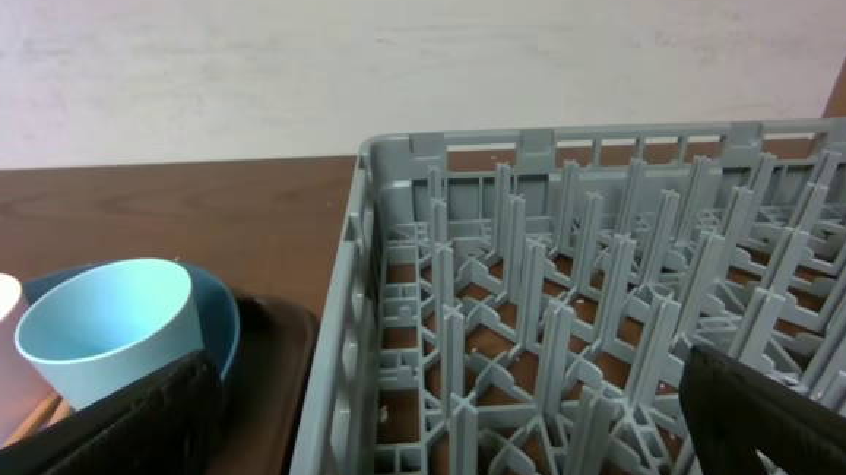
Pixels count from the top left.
1. The light blue cup stays put; if you carried the brown tray at pixel (279, 325) there, would you move it right or left across the image?
Left
2. moving the gripper 43 centimeters forward: do the fingertips end up short of the brown tray at pixel (279, 325)?
Nope
